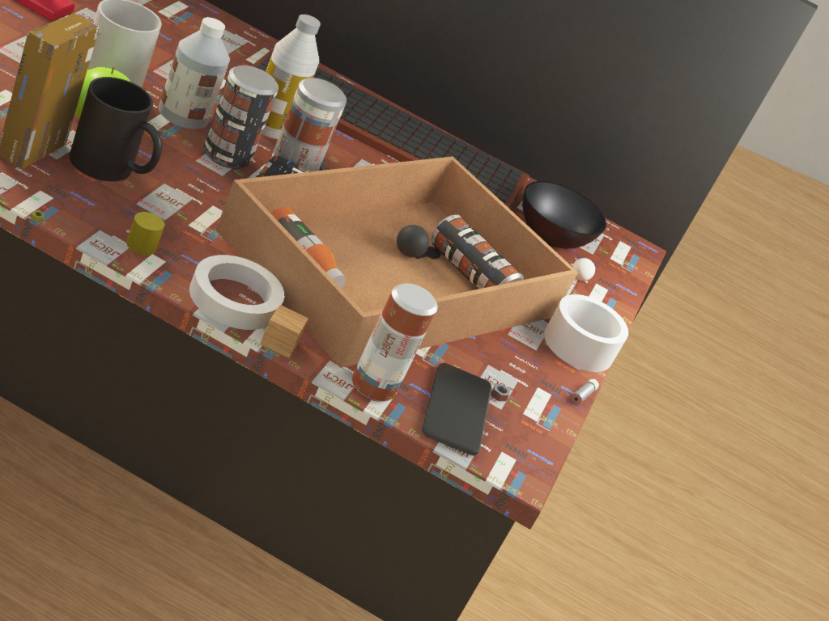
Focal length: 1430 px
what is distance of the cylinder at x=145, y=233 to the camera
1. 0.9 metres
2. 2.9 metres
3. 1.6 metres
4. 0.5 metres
3
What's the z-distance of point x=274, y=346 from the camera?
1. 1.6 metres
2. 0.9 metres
1
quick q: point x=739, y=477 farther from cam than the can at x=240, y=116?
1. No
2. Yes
2
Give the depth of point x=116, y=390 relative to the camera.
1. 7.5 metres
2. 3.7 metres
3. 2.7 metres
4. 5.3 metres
3
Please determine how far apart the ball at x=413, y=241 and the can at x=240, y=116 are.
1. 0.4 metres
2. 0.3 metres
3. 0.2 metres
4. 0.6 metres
2
